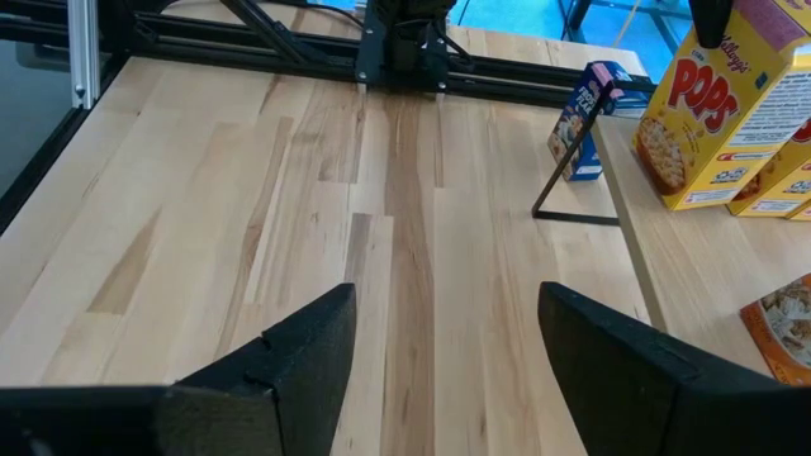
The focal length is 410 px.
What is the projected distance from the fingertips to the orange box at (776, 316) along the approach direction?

0.106 meters

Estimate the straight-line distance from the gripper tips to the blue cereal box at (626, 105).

0.399 meters

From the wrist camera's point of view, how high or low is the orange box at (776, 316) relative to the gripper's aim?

down: 0.074 meters

